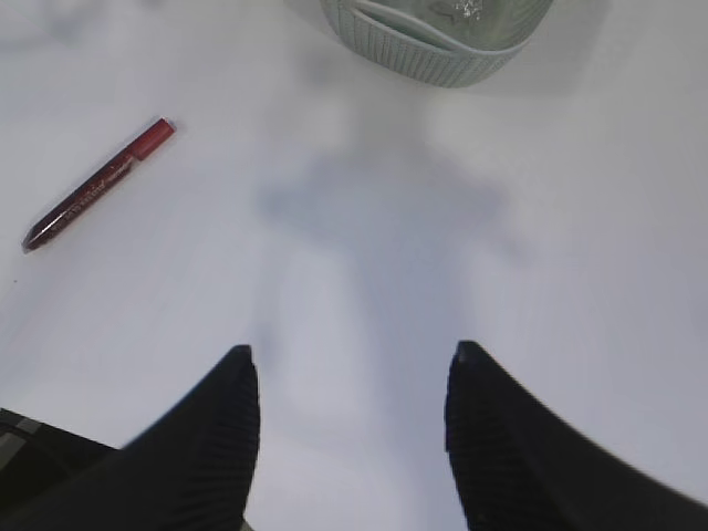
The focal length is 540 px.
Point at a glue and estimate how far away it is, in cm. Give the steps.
Pixel: (100, 186)
Endpoints: (23, 248), (169, 123)
Apparent size = sqrt((169 - 23)^2 + (248 - 123)^2) = 192 px
Physical size: about 13.0 cm
Depth = focal length * physical size / apparent size = 540 * 13.0 / 192 = 36.6 cm
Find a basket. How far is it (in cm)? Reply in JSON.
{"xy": [426, 50], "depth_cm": 33.7}
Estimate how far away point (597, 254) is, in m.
0.399
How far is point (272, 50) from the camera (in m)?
0.407
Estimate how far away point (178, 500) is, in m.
0.069
